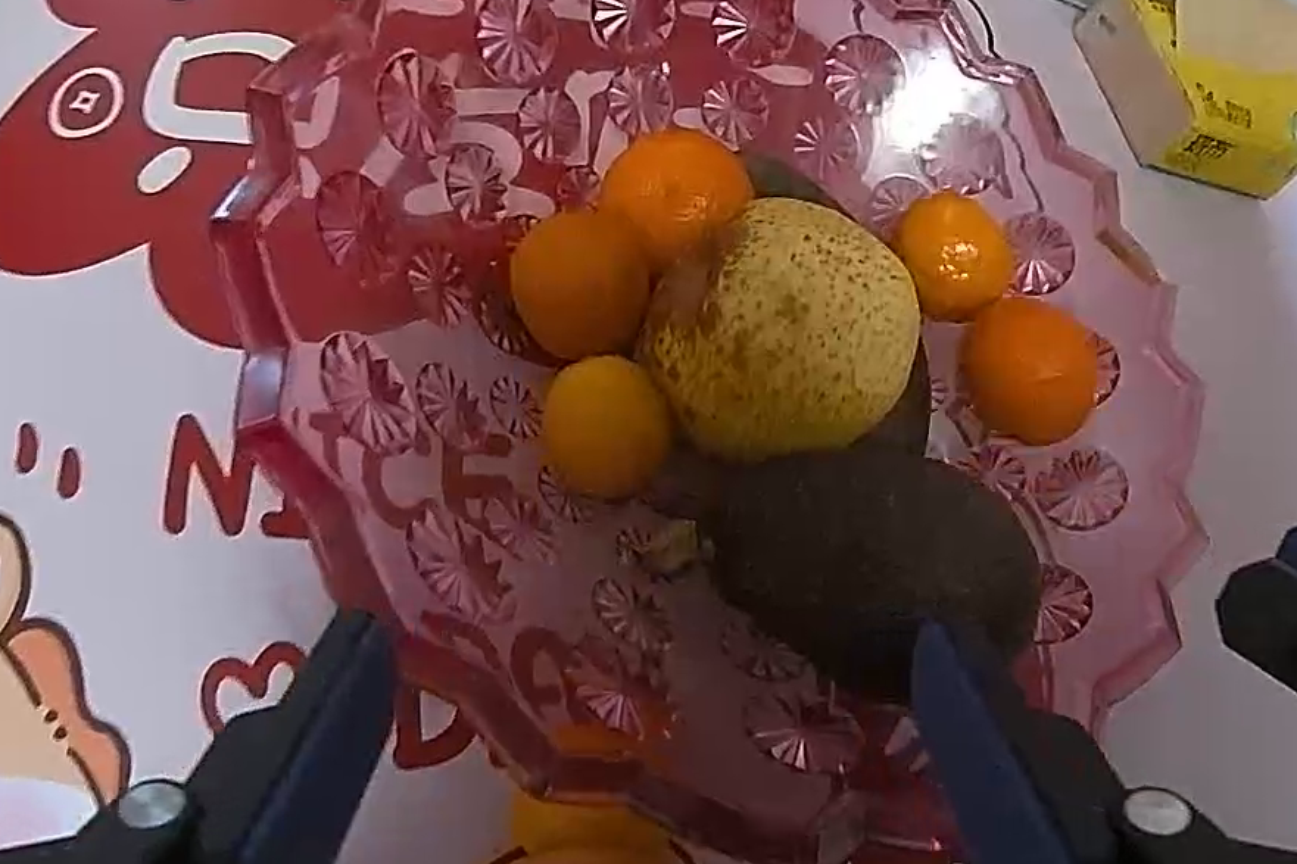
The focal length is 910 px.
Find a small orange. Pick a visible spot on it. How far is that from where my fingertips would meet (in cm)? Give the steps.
Where the fingertips would meet: at (641, 632), depth ≈ 13.1 cm
Small orange: at (607, 426), depth ≈ 21.8 cm
Ahead = object depth - fingertip depth = 21.8 - 13.1 = 8.7 cm
Right of the fingertips ≈ -0.8 cm
Down from the fingertips ≈ -2.8 cm
Straight-line distance = √(ahead² + right² + down²) = √(8.7² + (-0.8)² + (-2.8)²) = 9.2 cm
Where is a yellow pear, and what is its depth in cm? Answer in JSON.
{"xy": [783, 342], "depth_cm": 20.0}
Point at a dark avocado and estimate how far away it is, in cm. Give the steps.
Location: (872, 562)
Opposite edges: (810, 662), (938, 463)
Apparent size = √((938 - 810)² + (662 - 463)²) = 237 px
Physical size ≈ 5.2 cm
Depth = focal length × physical size / apparent size = 910 × 5.2 / 237 = 20.0 cm
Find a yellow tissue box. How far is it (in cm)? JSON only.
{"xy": [1210, 91], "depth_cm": 38.5}
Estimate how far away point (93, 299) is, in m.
0.219
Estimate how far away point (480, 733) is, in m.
0.148
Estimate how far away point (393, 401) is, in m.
0.195
